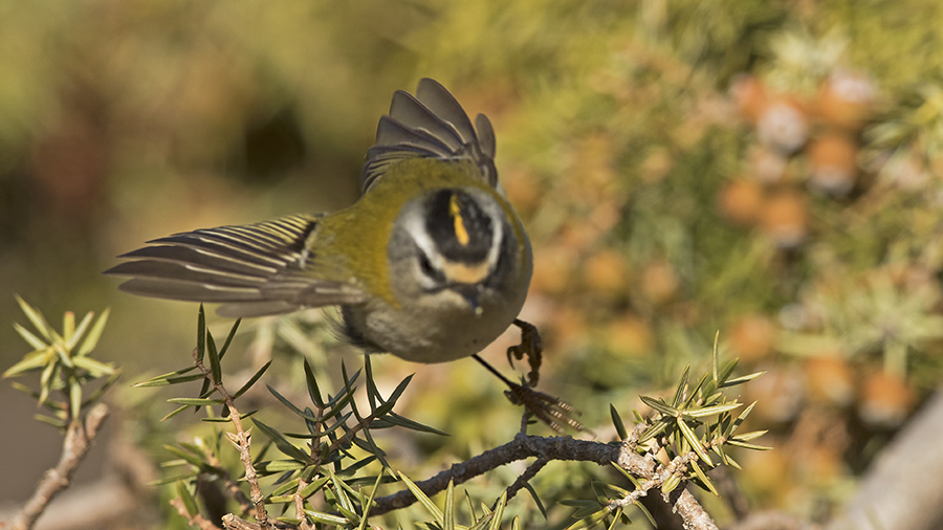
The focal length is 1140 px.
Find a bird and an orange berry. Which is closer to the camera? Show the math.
Bird: at (378, 247), depth ~ 20.1 cm
Orange berry: at (833, 162), depth ~ 23.8 cm
Comparison: 20.1 < 23.8
Closer to the camera: bird
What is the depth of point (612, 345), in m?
0.25
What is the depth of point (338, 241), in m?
0.20
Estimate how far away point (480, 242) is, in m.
0.19
